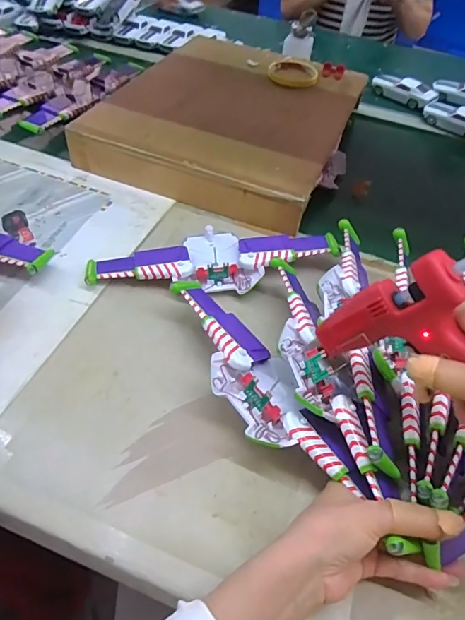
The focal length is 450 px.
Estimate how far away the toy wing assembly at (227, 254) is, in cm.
53.6
